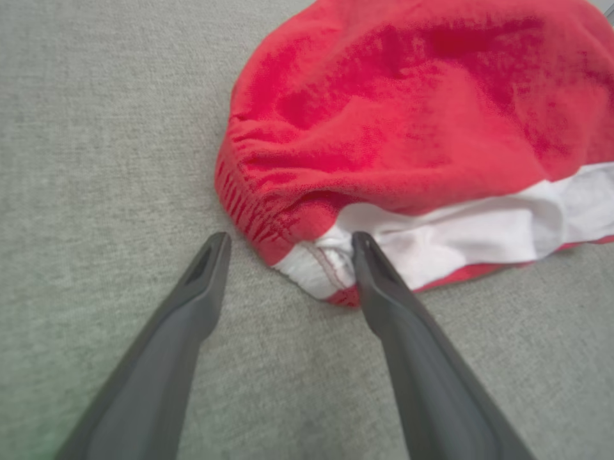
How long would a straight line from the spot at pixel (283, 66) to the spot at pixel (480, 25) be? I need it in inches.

2.9 in.

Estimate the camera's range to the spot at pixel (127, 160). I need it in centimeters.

10.7 cm.

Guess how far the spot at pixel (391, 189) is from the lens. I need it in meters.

0.092 m.

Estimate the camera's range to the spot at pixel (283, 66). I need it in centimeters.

11.5 cm.

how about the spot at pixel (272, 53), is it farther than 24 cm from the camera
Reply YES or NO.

NO.

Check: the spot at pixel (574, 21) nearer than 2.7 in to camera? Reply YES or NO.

NO.

